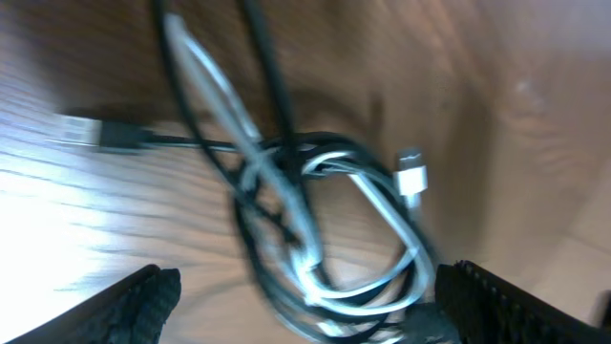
Query: Is the surface at 127,246 nearer to the camera than the surface at 83,179, or the other way round?
a. the surface at 83,179
b. the surface at 127,246
Result: a
Query: Using depth, how far is the surface at 425,225 from the surface at 83,179?
a. 0.541m
b. 1.034m
c. 0.284m
d. 0.149m
Result: c
Query: How far would I have to move to get from the surface at 127,246 to the surface at 32,26 in a straight line?
a. 0.099m
b. 0.056m
Result: a
